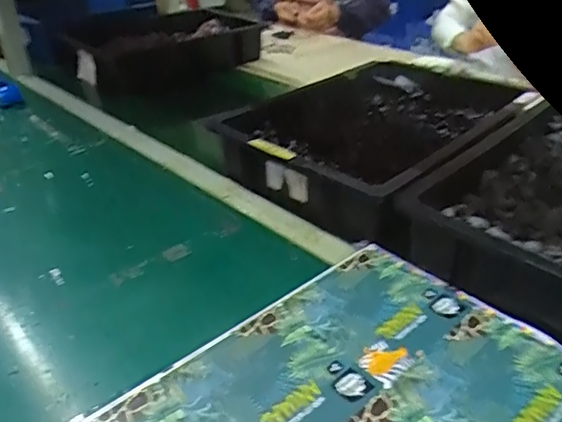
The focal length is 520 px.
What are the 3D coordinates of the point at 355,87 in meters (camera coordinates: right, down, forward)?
(0.135, -0.223, 0.931)

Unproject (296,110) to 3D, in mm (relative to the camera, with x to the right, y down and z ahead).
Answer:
(26, -166, 852)

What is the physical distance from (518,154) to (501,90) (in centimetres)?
53.7

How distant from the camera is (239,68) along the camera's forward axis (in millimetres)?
1288

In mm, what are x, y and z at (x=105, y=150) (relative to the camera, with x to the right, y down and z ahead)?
(-297, -102, 875)

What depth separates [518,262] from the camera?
50.4 cm

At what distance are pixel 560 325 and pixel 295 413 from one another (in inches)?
10.49

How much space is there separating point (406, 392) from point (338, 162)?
349 mm

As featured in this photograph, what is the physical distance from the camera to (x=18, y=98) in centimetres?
112.3

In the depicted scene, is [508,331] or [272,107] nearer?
[508,331]

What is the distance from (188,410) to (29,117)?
0.821 m

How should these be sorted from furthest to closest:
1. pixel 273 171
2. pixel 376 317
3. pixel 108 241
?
pixel 108 241 → pixel 273 171 → pixel 376 317

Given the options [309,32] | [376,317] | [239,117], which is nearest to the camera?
[376,317]

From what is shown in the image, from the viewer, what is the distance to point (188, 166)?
2.840 feet

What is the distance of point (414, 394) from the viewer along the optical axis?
436 millimetres

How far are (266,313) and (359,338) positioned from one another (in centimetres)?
9.6

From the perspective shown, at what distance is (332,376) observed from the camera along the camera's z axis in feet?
1.493

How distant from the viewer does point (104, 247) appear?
38.02 inches

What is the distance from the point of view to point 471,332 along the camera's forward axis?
498 millimetres

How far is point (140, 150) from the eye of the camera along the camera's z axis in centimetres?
89.5

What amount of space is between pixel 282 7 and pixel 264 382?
1.410 meters

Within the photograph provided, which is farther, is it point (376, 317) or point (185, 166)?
point (185, 166)

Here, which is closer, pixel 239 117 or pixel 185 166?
pixel 239 117
